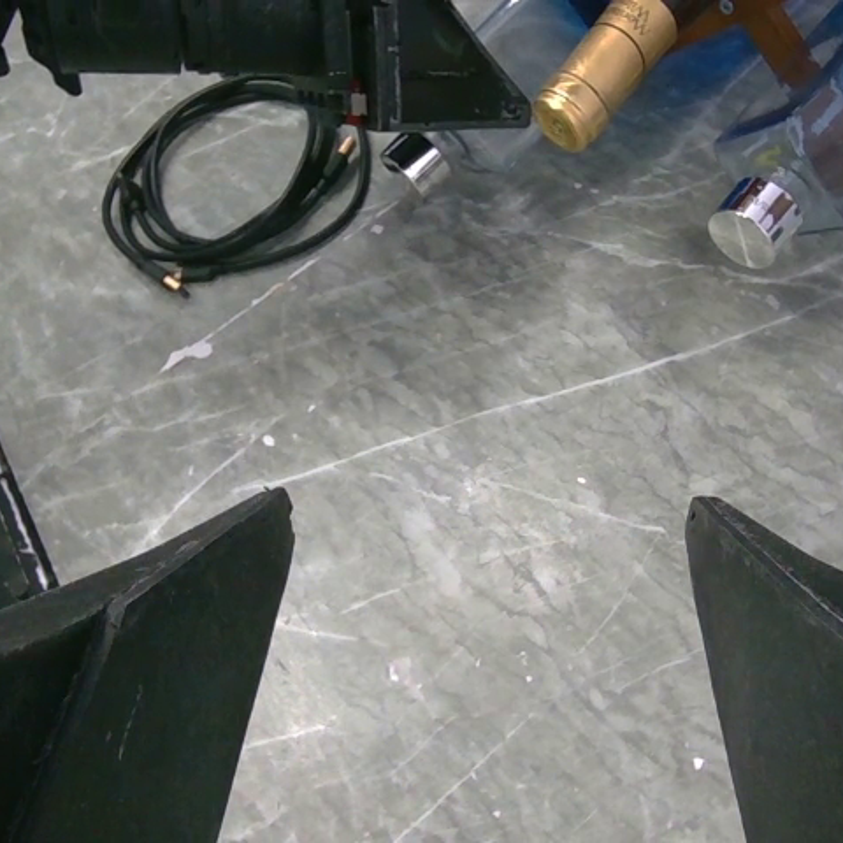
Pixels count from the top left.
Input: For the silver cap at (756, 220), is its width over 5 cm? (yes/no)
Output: no
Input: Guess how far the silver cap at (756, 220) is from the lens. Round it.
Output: 32 cm
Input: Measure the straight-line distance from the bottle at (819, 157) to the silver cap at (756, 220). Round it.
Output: 4 cm
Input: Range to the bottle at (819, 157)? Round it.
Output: 31 cm
